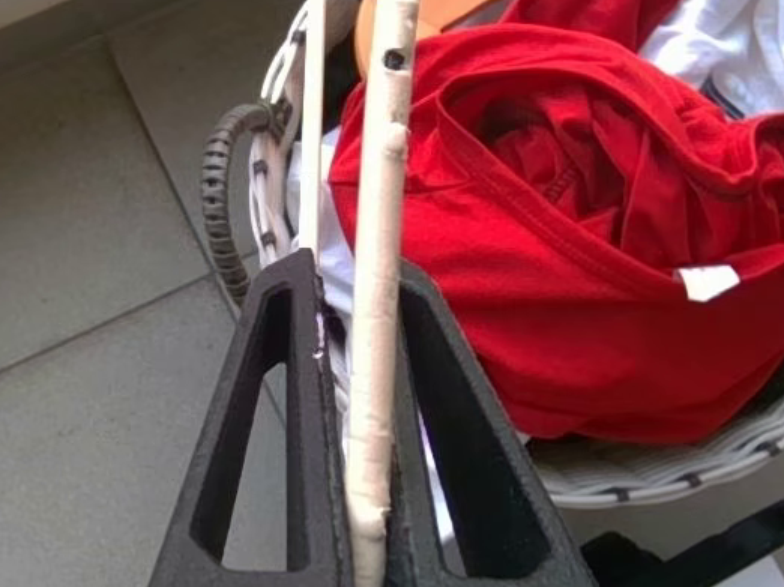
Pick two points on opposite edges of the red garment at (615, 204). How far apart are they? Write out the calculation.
Real size: about 23.1 cm
Opposite edges: (452, 33), (773, 370)
Size in the image = sqrt((773 - 452)^2 + (370 - 33)^2) = 465 px
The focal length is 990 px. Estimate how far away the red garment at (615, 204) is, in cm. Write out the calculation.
Depth = focal length * real size / size in the image = 990 * 23.1 / 465 = 49.2 cm
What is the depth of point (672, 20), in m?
0.527
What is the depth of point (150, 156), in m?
0.887
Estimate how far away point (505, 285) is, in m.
0.450
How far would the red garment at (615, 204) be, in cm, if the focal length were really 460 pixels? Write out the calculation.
Depth = focal length * real size / size in the image = 460 * 23.1 / 465 = 22.9 cm
